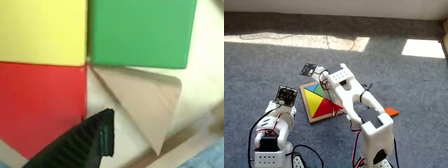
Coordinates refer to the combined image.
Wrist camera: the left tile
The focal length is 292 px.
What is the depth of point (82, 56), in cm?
10.9
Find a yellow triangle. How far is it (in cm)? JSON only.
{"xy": [21, 5], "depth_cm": 10.2}
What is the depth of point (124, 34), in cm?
10.5
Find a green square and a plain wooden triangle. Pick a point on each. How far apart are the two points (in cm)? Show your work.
Green square: at (142, 14), depth ≈ 10.2 cm
Plain wooden triangle: at (142, 98), depth ≈ 11.5 cm
Offset in the image plane ≈ 3.1 cm
Depth offset = 11.5 − 10.2 = 1.3 cm
Distance = √(offset in the image plane² + depth offset²) = √(3.1² + 1.3²) = 3.4 cm
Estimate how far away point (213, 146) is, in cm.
13.3
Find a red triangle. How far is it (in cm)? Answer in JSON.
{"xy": [1, 96], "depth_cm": 11.7}
